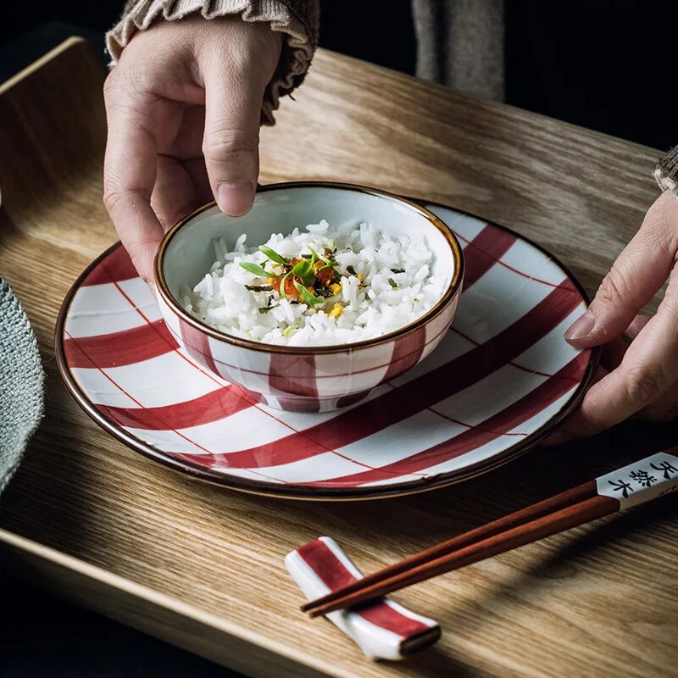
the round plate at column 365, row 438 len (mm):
197
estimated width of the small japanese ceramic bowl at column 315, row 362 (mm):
110
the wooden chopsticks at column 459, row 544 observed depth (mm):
454
